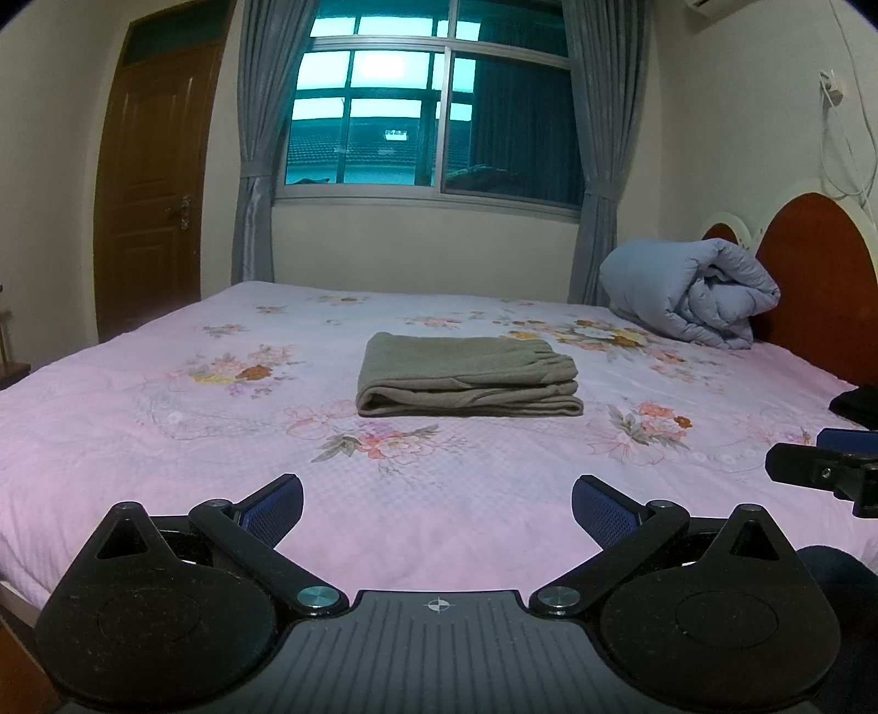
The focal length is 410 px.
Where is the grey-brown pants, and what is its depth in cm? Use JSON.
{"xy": [466, 379], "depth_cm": 52.7}
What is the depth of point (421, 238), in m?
1.935
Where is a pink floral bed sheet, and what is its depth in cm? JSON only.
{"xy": [164, 440], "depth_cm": 37.1}
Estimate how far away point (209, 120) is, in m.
1.560
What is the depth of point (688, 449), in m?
0.459
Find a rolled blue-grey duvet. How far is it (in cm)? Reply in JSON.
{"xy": [692, 290], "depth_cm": 106.5}
